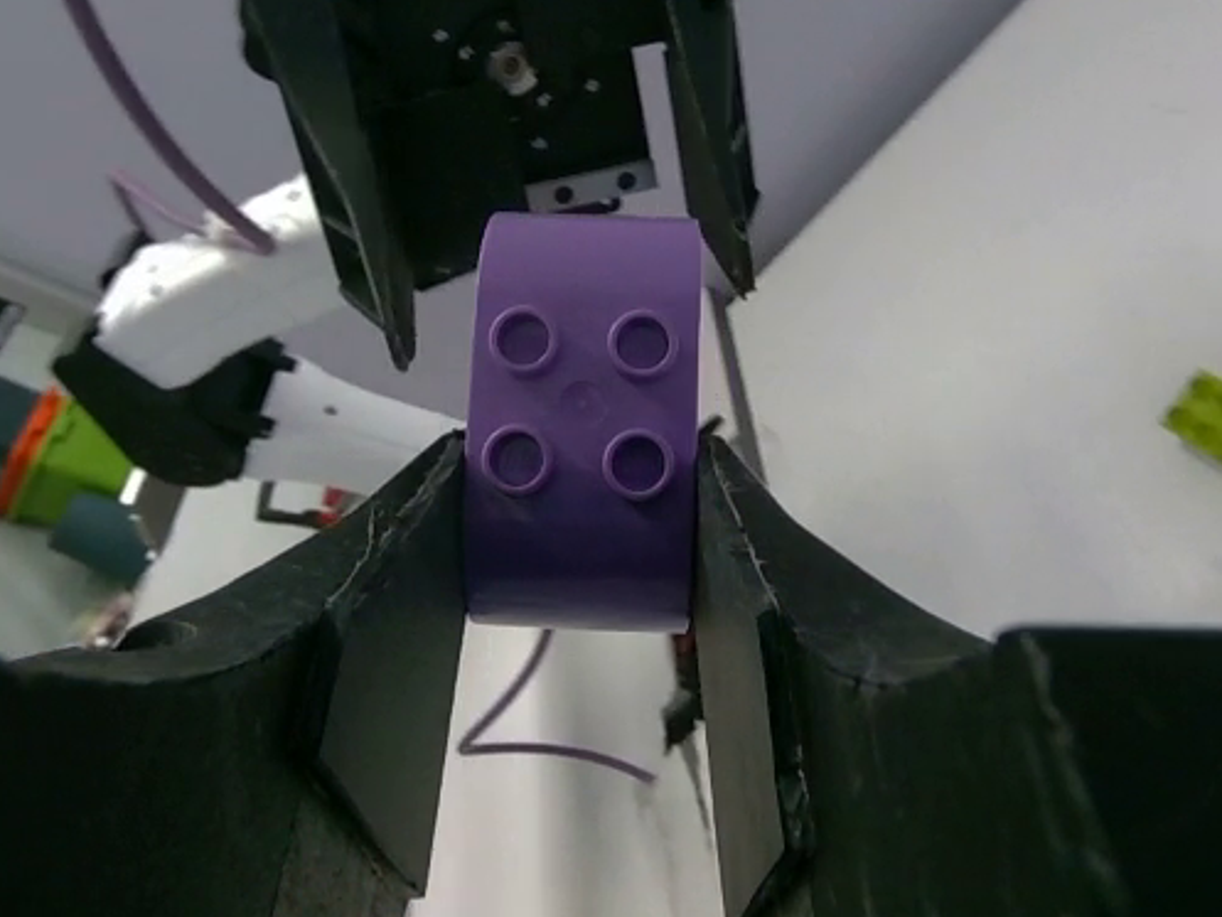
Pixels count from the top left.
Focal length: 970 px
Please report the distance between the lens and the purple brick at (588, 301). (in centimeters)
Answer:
13.5 centimeters
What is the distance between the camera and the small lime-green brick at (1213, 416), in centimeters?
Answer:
42.4 centimeters
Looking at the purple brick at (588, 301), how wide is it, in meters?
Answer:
0.031 meters
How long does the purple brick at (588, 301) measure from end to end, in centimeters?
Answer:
5.7 centimeters
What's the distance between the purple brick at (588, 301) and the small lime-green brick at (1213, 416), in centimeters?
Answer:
39.6 centimeters
